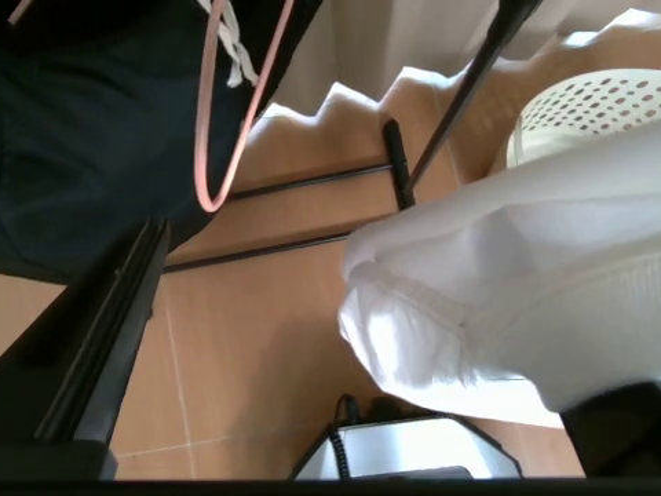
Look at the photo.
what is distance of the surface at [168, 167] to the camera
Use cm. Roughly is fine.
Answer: 39 cm
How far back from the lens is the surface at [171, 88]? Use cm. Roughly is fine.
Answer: 35 cm
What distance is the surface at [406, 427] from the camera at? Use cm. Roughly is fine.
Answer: 90 cm
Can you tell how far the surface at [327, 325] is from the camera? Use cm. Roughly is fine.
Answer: 118 cm
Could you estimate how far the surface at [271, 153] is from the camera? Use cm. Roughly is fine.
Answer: 125 cm
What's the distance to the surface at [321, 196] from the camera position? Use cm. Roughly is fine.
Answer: 123 cm
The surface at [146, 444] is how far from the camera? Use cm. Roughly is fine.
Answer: 114 cm
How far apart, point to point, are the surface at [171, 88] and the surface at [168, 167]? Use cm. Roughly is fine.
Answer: 7 cm
